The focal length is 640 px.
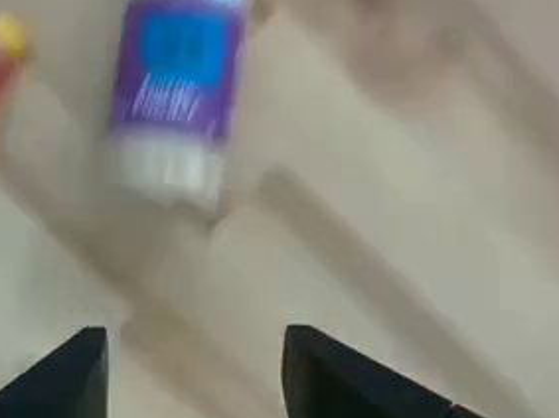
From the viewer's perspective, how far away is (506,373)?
0.964 feet

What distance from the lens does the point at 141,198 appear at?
0.262 metres

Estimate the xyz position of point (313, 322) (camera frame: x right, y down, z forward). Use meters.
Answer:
(0.013, 0.048, 0.277)

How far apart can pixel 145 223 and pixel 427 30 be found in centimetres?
14.2

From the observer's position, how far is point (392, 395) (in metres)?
0.082

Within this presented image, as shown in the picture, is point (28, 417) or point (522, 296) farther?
point (522, 296)

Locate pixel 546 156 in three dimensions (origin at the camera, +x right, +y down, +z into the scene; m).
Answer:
(0.109, -0.021, 0.298)

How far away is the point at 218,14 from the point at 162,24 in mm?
19

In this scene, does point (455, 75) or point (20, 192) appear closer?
point (20, 192)

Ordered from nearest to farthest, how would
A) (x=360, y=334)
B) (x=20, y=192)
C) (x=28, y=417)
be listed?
(x=28, y=417), (x=20, y=192), (x=360, y=334)

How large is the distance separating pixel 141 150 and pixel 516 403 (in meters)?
0.195

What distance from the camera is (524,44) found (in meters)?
0.297

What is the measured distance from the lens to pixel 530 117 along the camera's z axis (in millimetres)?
297

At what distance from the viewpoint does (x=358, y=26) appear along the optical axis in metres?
0.282

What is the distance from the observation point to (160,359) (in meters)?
0.263

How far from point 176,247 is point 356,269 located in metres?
0.076

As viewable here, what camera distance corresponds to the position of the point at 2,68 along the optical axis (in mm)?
242

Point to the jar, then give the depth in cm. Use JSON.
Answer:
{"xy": [182, 46], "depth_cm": 22.0}
